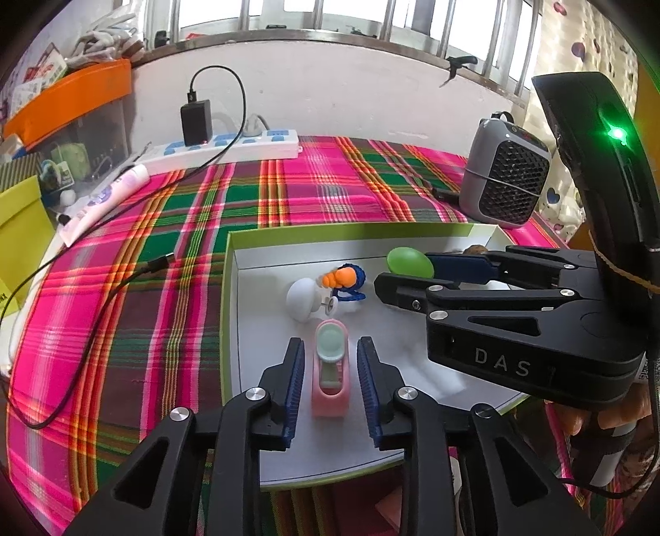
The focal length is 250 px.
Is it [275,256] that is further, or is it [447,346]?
[275,256]

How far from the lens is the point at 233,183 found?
0.877 ft

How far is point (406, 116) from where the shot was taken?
45.6cm

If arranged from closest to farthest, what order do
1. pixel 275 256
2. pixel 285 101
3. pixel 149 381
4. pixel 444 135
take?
pixel 149 381, pixel 275 256, pixel 285 101, pixel 444 135

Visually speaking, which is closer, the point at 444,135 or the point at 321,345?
the point at 321,345

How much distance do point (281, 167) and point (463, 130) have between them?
1.592ft

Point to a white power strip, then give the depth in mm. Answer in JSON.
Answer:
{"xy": [235, 150], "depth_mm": 301}

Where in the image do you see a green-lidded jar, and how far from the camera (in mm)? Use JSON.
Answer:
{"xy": [408, 261], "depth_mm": 160}

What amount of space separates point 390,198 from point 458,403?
0.23 m

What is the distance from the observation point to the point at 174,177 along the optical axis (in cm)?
27.9

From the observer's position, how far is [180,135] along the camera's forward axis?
39.3 centimetres

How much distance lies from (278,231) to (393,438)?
0.452 feet

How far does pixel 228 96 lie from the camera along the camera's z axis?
367 mm

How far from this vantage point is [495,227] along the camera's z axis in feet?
0.68

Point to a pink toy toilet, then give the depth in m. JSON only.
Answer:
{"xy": [330, 371], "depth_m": 0.115}

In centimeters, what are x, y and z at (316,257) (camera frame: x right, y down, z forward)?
(-1.0, -1.7, 18.7)

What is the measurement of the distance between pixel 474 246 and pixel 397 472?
0.589 ft

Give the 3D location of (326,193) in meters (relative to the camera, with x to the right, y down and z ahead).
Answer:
(-0.003, -0.094, 0.265)

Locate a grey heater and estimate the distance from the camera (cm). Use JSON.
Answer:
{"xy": [503, 177], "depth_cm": 22.0}

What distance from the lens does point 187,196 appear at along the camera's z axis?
245mm

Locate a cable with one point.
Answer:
(98, 322)

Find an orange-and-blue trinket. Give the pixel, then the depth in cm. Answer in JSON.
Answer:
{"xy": [345, 278], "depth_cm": 16.1}

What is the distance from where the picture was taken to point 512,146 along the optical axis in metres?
0.19
